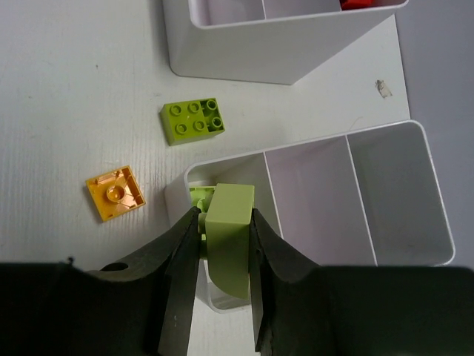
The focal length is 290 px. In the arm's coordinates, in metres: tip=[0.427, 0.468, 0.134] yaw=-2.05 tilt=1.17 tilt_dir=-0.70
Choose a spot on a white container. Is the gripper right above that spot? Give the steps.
White container: at (265, 41)
Where the gripper would land: (224, 214)
Gap right in the image: about 0.046 m
Gap up in the image: about 0.142 m
Image right, in the arm's axes = (cos(yaw), sin(yaw)) = (cos(-2.05), sin(-2.05)) = (-0.461, -0.887)
Image up, in the arm's axes = (-sin(yaw), cos(yaw)) = (0.887, -0.461)
Move = gap right * image right + gap up * image up = 0.046 * (-0.461, -0.887) + 0.142 * (0.887, -0.461) = (0.105, -0.106) m
Target = tip + move = (0.427, 0.468) + (0.105, -0.106) = (0.532, 0.362) m
Length of the move = sqrt(0.105^2 + (-0.106)^2) = 0.149 m
Lined up (within 0.02 m)? 0.149 >= 0.02, so no
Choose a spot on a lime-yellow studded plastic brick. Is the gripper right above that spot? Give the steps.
Lime-yellow studded plastic brick: at (189, 122)
Where the gripper would land: (224, 214)
Gap right in the image: about 0.006 m (measured parallel to the ground, though from here the point appears left of the landing spot)
Gap up in the image: about 0.088 m
Image right, in the arm's axes = (cos(yaw), sin(yaw)) = (cos(-2.05), sin(-2.05)) = (-0.461, -0.887)
Image up, in the arm's axes = (-sin(yaw), cos(yaw)) = (0.887, -0.461)
Move = gap right * image right + gap up * image up = 0.006 * (-0.461, -0.887) + 0.088 * (0.887, -0.461) = (0.075, -0.046) m
Target = tip + move = (0.427, 0.468) + (0.075, -0.046) = (0.502, 0.422) m
Length of the move = sqrt(0.075^2 + (-0.046)^2) = 0.088 m
Lined up (within 0.02 m)? 0.088 >= 0.02, so no
